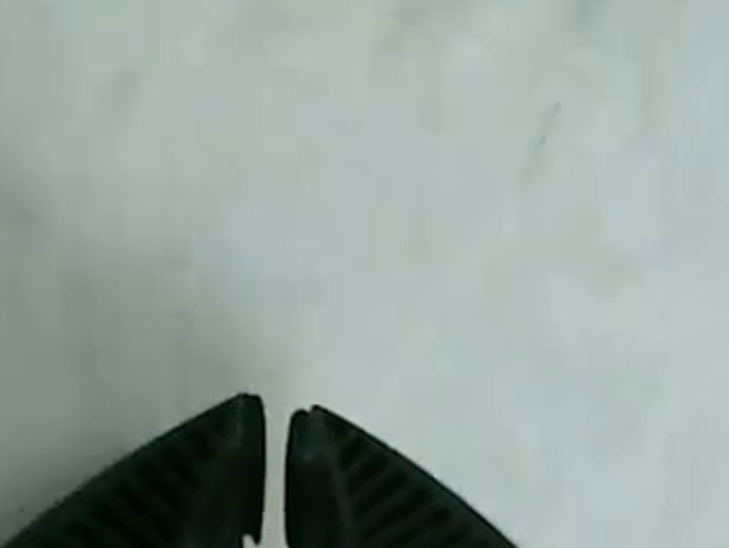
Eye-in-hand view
Tell me the distance from the camera to the spot at (524, 474). Report lengths in cm.
14.8 cm
Compute the depth of the spot at (390, 382) in camera coordinates. Report lengths in cm.
14.5 cm
what is distance of the spot at (554, 313) to the camera
Report lengths in cm.
15.2 cm
What's the length of the vector from the spot at (524, 474) to the spot at (20, 215), in cm?
8.4 cm
How long would a straight line from the spot at (554, 313) to the spot at (719, 506) be, in cm?
3.8 cm
